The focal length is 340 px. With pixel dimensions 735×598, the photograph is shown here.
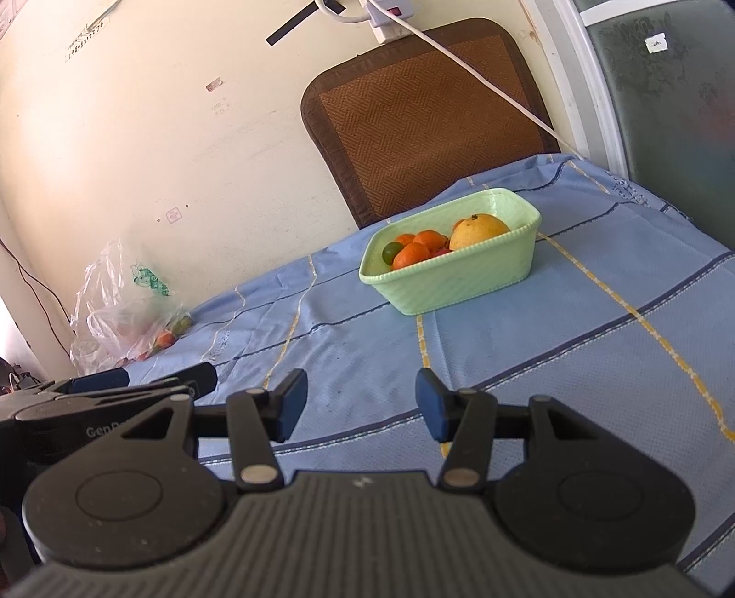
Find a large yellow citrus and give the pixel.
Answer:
(480, 230)

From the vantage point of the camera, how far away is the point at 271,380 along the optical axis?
321 millimetres

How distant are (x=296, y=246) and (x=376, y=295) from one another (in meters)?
0.269

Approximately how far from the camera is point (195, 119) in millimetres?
502

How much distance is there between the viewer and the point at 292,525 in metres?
0.044

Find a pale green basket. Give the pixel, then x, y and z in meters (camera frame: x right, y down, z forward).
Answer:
(460, 285), at (0.085, -0.009, 0.285)

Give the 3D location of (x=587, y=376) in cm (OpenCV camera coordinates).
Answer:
(13.5, 4.7, 16.8)

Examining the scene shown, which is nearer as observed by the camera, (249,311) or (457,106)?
(457,106)

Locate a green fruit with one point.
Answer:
(391, 251)

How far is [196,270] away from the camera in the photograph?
637mm

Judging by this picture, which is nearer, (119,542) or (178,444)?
(119,542)

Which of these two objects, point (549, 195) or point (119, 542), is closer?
point (119, 542)

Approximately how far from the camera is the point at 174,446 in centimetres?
6.0

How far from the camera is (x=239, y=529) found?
4.2 centimetres

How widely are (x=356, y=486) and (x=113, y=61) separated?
802 millimetres

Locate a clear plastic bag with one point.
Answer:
(120, 313)

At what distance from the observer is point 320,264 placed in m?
0.583

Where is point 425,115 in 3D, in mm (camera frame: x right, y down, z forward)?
(102, -283, 479)

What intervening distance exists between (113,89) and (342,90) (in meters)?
0.479

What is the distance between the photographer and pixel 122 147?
51.8cm

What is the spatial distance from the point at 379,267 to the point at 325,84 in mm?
316
